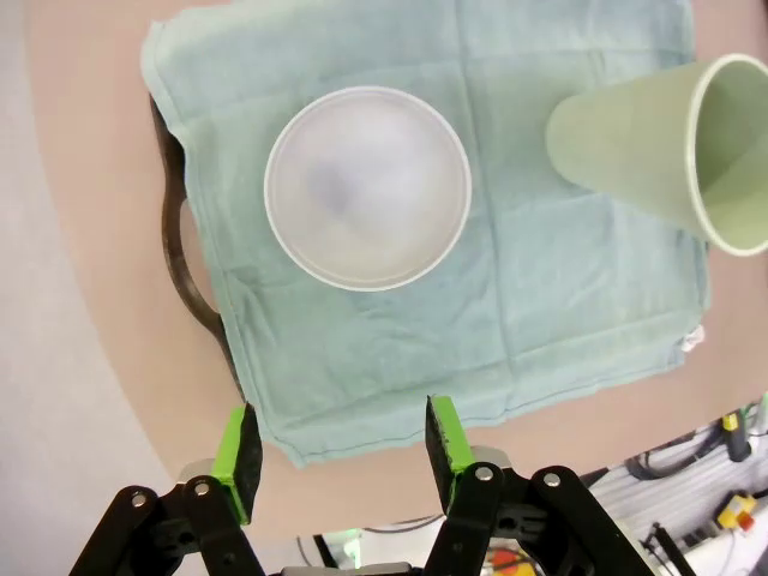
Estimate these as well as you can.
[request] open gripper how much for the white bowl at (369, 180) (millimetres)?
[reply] 118
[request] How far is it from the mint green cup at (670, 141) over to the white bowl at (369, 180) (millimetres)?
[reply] 187
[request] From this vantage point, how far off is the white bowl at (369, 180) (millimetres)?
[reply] 278
